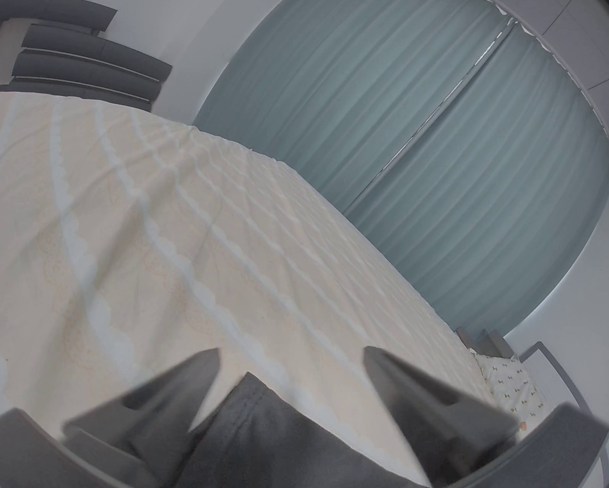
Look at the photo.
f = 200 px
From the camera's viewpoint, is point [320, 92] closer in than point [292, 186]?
no
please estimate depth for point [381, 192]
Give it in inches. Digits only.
50.1
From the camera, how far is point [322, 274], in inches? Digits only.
12.8
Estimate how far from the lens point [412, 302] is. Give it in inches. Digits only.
27.0
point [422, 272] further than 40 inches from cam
yes
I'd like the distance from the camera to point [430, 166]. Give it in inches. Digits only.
44.8
